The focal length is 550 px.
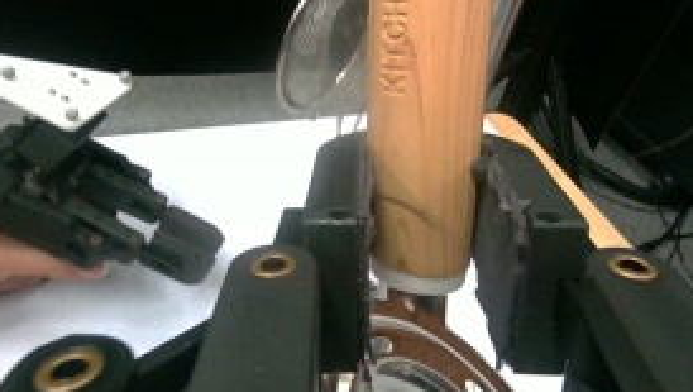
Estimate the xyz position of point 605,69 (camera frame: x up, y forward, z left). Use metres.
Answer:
(0.331, 1.392, -0.679)

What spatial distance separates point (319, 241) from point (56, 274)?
284 millimetres

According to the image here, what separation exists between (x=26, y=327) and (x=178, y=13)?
39.82 inches

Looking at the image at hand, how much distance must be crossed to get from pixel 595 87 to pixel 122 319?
1390 millimetres

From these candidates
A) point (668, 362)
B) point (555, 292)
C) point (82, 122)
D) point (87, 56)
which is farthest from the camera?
point (87, 56)

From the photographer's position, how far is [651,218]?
1506 millimetres

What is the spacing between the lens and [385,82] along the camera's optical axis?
3.70 inches

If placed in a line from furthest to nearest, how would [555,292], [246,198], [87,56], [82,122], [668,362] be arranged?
1. [87,56]
2. [246,198]
3. [82,122]
4. [555,292]
5. [668,362]

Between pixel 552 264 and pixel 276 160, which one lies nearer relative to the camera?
pixel 552 264

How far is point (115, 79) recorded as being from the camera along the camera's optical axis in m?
0.297

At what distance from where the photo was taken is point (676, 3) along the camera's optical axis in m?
1.188

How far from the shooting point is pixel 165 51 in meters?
1.274

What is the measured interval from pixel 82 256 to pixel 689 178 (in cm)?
160.5

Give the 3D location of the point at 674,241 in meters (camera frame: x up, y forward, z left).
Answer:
(-0.122, 1.450, -0.880)

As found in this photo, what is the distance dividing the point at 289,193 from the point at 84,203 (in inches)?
7.48

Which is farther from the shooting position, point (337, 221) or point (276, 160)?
point (276, 160)

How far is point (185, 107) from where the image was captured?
4.487ft

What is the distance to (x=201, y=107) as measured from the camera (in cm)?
137.8

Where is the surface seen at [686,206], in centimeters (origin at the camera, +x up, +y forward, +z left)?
(-2.9, 154.8, -98.1)

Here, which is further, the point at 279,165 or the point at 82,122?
the point at 279,165

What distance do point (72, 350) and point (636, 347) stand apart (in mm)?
62

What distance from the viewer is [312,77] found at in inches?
8.07

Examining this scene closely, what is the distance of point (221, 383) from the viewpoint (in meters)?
0.056
